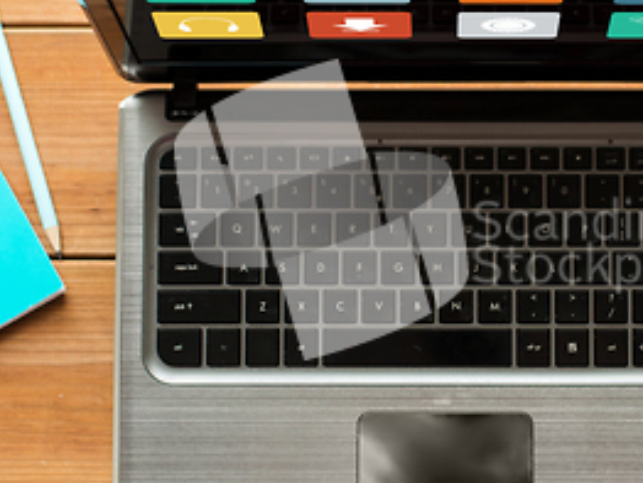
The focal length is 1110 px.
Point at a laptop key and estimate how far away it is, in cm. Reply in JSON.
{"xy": [433, 349], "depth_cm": 52.8}
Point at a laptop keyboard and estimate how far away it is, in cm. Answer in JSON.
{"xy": [511, 236], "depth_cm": 53.1}
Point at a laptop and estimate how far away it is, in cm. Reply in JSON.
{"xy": [445, 204], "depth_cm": 53.3}
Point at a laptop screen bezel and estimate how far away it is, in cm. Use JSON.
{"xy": [474, 64], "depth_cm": 53.4}
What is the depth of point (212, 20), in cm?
50.5
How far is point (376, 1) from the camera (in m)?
0.494
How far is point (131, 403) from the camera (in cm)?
52.8
